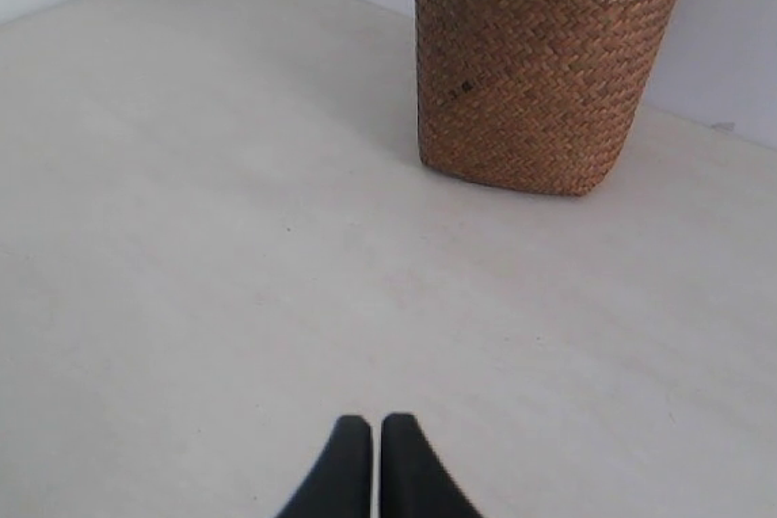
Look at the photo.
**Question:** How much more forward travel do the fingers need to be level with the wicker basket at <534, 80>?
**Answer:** approximately 41.1 cm

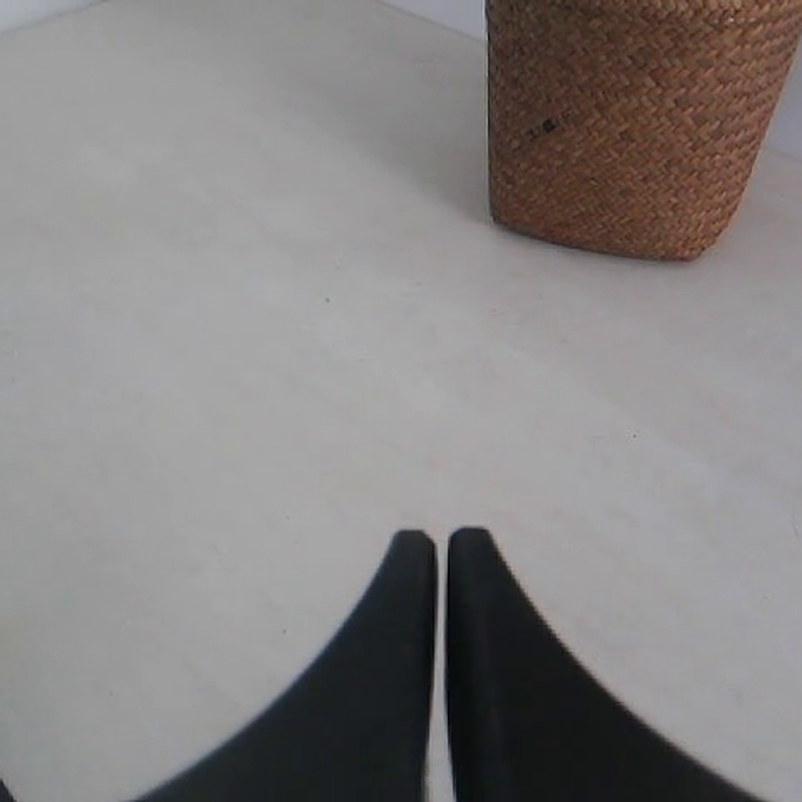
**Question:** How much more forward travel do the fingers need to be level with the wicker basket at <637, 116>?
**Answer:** approximately 40.9 cm

